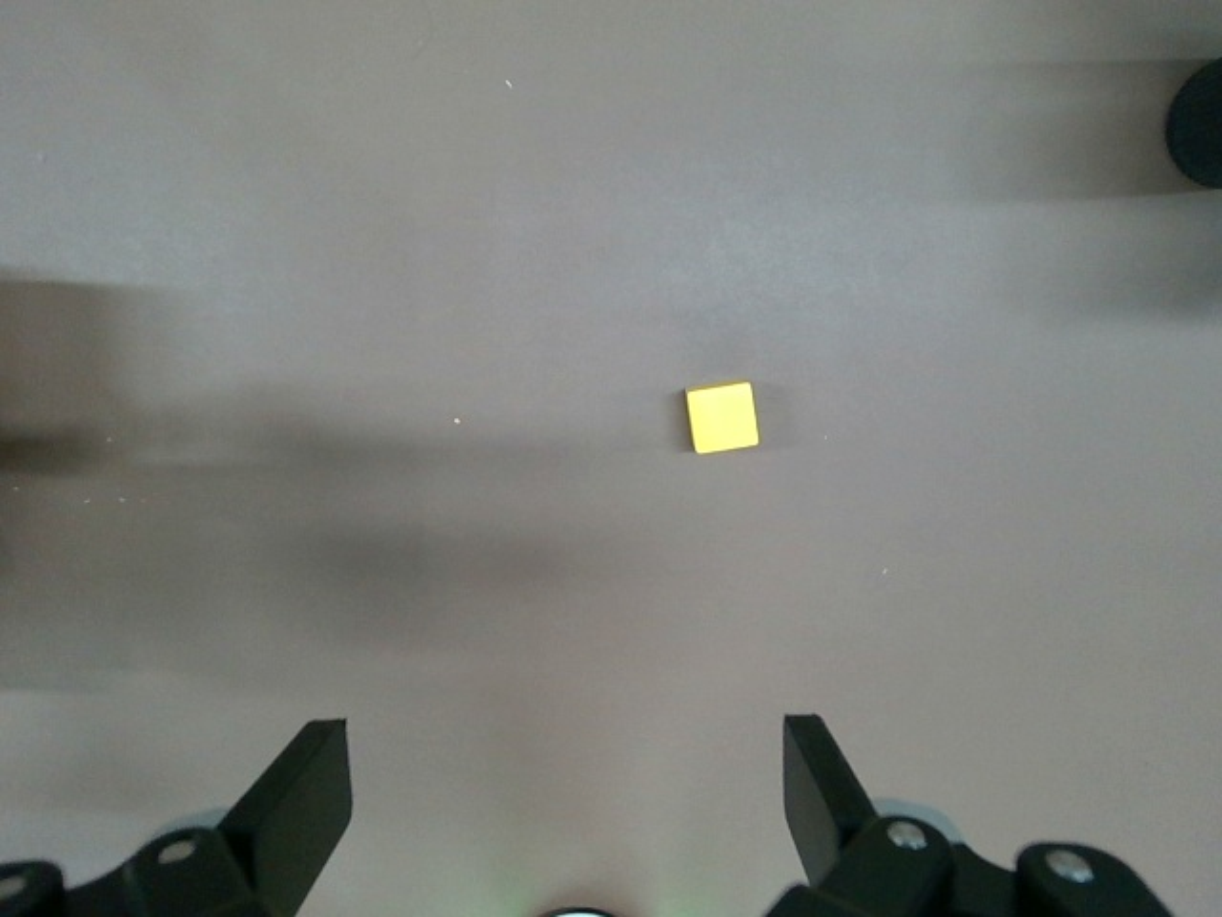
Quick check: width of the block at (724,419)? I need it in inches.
approximately 2.0 inches
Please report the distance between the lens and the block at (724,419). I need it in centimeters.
approximately 57.3 centimeters
